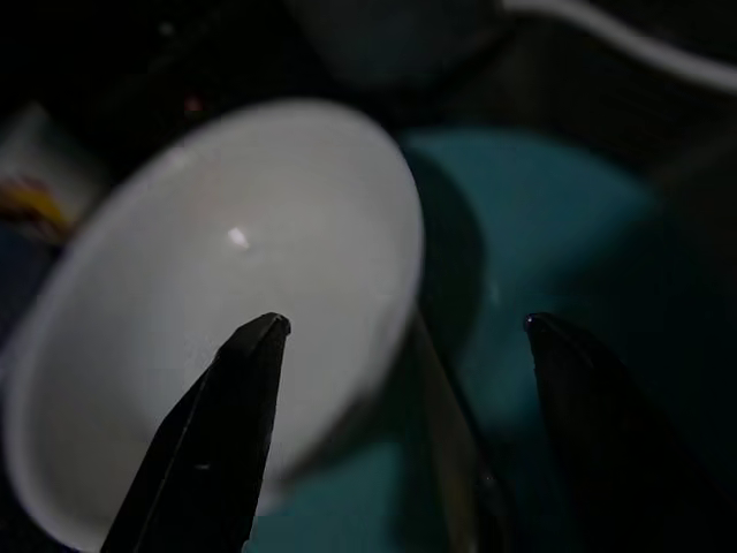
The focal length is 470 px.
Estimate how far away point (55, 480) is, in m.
0.132
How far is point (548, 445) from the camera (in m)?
0.111
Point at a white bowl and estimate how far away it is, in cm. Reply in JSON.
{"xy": [220, 300], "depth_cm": 18.8}
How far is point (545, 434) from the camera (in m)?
0.114
